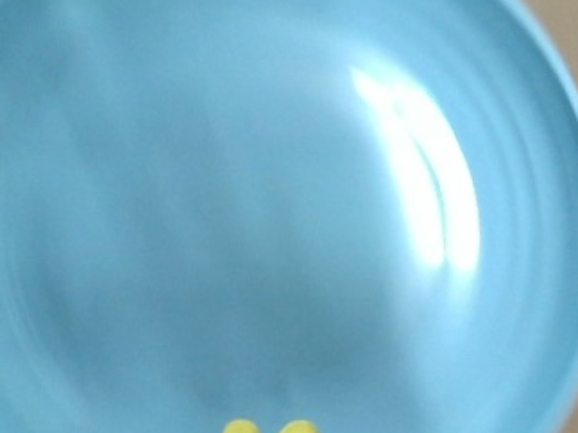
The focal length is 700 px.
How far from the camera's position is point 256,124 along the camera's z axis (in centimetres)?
20.7

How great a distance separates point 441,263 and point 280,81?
72 mm

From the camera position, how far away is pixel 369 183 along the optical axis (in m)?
0.207

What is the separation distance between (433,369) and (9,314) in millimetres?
133

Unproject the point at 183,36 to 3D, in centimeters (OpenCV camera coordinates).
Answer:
(-3.0, -5.2, 20.3)

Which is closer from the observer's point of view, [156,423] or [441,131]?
[441,131]

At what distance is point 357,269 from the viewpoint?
0.691ft

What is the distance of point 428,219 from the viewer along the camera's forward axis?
0.678 ft

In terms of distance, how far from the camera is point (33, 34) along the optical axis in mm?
197

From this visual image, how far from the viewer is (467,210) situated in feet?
0.671

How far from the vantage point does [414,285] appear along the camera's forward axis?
0.688 ft

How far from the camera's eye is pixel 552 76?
179 mm

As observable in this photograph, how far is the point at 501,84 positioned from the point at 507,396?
9.1 centimetres

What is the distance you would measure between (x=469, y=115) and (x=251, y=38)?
67mm

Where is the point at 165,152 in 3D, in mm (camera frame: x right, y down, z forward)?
(-37, -19, 210)

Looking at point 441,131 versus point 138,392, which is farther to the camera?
point 138,392

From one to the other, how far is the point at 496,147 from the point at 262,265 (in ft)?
0.255

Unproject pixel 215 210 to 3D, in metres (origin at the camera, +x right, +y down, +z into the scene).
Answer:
(-0.022, -0.002, 0.211)

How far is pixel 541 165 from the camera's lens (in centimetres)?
19.3

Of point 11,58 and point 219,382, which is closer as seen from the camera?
point 11,58
